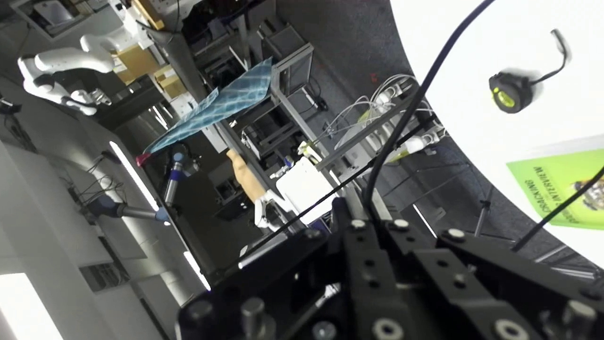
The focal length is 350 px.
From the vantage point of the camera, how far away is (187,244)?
5.551m

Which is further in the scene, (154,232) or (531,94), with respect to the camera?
(154,232)

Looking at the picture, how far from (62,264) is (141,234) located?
7.218 ft

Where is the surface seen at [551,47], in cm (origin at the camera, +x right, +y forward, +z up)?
(42.9, 59.3, 21.4)

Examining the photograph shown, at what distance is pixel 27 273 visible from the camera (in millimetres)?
2921

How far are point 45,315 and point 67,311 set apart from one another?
1.020 feet

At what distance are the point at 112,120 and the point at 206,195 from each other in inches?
76.97

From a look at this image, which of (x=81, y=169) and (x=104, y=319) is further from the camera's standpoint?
(x=81, y=169)

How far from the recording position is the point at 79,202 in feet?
14.329

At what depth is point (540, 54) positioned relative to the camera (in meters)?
0.617

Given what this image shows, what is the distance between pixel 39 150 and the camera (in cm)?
427.3

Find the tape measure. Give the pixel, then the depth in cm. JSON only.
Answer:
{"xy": [512, 91], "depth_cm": 68.1}

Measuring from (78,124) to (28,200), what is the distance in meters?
2.453

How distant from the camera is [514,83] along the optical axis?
0.674 metres

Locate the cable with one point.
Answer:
(426, 83)

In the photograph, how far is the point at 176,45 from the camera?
2.982 m

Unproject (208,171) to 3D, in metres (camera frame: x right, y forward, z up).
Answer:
(-1.587, 5.776, 0.010)

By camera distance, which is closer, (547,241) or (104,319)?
(547,241)

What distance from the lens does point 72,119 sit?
17.666 feet
